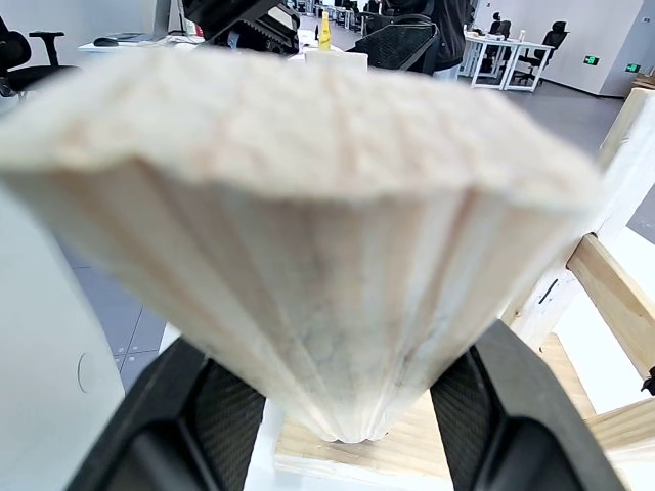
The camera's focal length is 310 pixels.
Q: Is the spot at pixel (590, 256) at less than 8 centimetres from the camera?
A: no
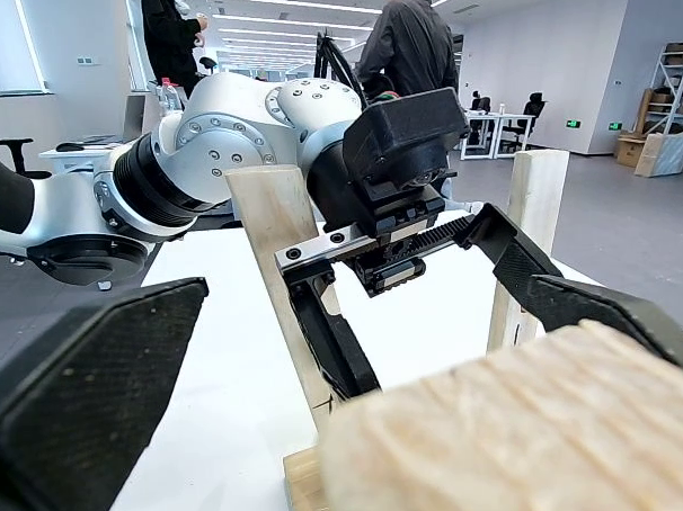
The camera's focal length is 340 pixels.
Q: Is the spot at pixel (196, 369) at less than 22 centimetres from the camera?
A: no
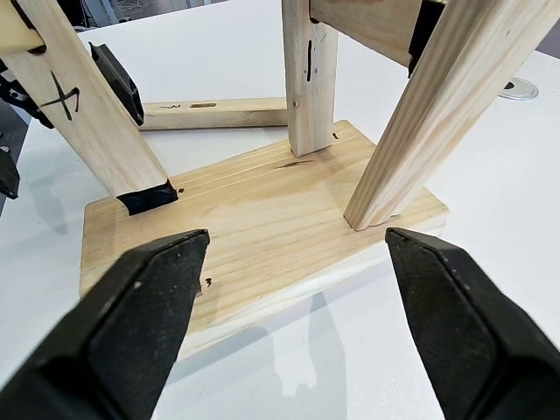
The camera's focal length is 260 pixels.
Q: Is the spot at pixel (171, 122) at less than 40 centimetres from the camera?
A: yes
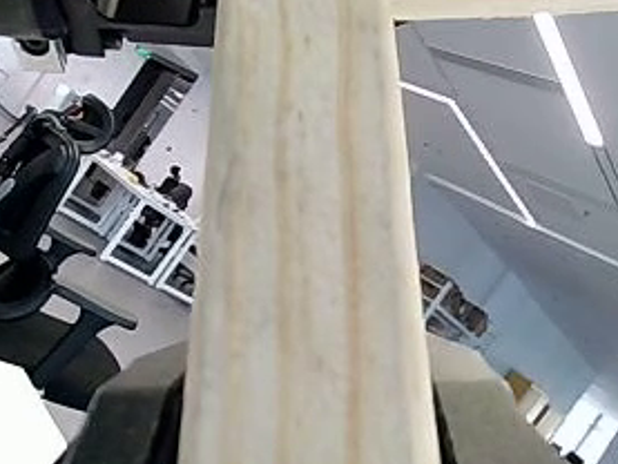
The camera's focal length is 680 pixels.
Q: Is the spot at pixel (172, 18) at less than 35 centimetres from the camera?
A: yes
